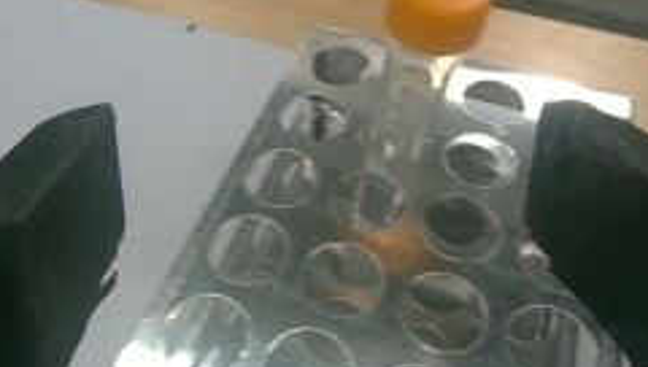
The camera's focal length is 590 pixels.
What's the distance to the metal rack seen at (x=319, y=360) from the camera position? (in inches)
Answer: Its depth is about 5 inches.
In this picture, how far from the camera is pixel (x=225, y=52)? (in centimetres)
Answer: The camera is 29 centimetres from pixel (x=225, y=52).
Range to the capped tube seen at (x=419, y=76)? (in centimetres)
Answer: That's 13 centimetres.
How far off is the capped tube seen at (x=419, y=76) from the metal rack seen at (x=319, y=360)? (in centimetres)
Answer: Roughly 7 centimetres in a straight line.
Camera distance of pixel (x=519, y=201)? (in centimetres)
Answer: 15 centimetres from the camera.
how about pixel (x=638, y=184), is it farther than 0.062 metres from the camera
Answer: yes
